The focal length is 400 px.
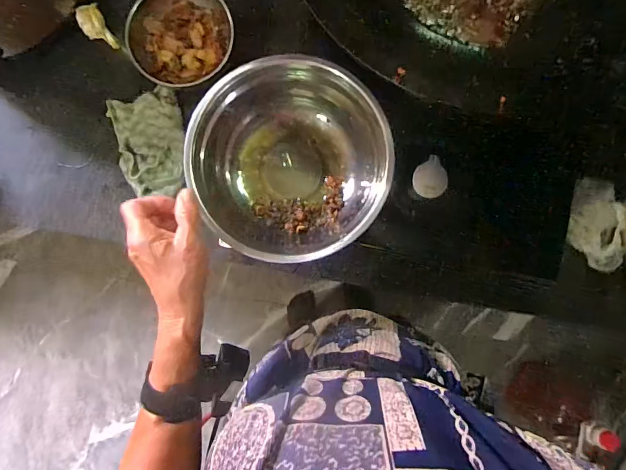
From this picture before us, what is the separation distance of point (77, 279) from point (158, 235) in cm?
125.4

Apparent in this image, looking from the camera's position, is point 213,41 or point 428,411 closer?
point 428,411

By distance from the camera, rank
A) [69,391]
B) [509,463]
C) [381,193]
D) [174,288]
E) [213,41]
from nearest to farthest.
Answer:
[509,463] < [174,288] < [381,193] < [213,41] < [69,391]

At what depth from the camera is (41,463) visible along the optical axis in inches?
55.56

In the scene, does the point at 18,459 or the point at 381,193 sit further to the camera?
the point at 18,459

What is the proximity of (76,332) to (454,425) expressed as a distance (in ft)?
4.826

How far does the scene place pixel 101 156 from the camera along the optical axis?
0.567 meters

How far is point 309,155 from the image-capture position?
0.462 meters

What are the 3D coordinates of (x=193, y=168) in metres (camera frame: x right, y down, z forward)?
(-0.123, -0.068, 0.412)

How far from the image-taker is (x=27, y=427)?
1406 millimetres

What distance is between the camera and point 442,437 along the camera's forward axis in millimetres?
267

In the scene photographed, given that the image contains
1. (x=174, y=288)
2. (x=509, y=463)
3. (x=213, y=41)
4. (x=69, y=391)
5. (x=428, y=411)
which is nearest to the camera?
(x=509, y=463)

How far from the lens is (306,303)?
4.254ft

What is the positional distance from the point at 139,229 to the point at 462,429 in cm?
29.9

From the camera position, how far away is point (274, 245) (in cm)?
45.4

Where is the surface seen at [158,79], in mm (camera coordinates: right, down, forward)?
(-203, -204, 527)

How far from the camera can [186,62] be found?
0.524 metres

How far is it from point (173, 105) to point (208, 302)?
884 millimetres

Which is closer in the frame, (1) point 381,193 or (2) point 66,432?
(1) point 381,193

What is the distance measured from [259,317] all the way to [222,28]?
3.277ft

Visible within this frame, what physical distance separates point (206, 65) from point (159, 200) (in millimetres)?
242

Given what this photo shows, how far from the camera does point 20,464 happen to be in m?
1.420

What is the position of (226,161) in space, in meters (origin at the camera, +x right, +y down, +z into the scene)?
(-0.093, -0.079, 0.432)
